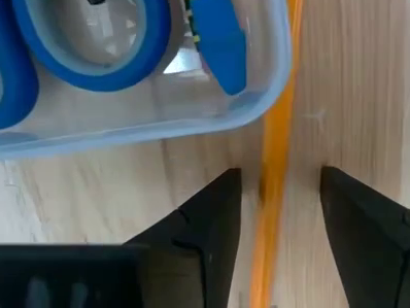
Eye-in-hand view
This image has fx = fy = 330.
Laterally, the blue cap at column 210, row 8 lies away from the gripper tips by 0.02 metres left.
